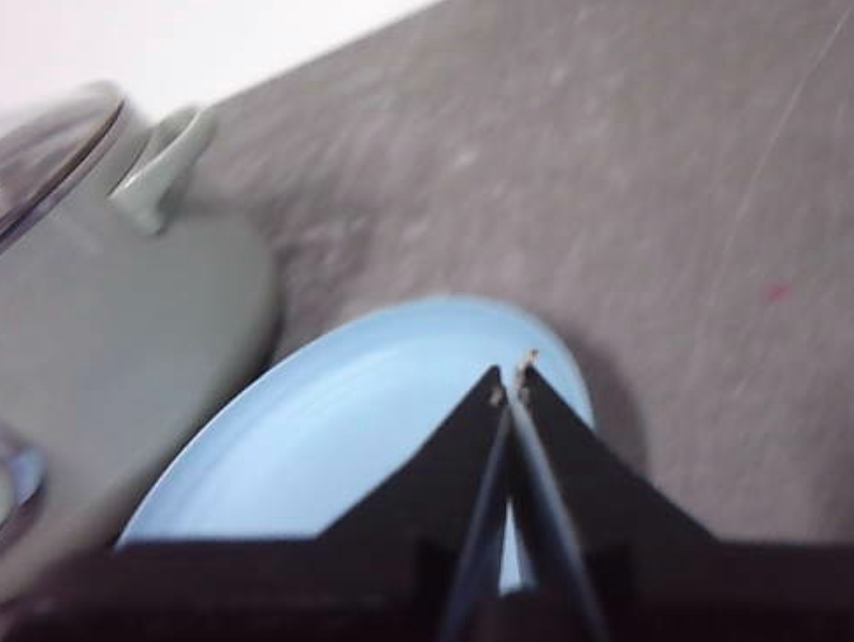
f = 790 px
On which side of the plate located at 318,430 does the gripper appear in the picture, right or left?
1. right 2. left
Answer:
1. right
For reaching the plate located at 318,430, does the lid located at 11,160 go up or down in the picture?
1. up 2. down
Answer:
2. down
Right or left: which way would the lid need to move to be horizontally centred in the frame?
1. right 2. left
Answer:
1. right
